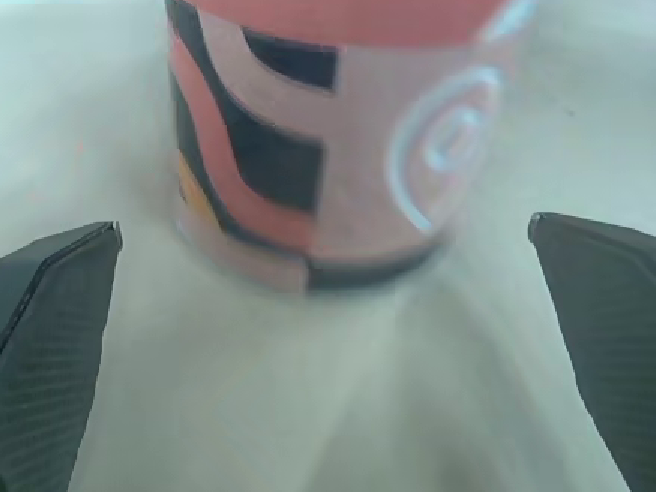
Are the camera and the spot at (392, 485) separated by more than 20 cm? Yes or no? no
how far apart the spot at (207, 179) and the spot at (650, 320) 7.4 cm
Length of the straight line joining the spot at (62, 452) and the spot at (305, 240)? 5.6 cm
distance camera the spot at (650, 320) 7.4 cm
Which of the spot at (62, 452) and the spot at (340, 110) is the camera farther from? the spot at (340, 110)
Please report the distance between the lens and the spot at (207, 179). 11.0 cm
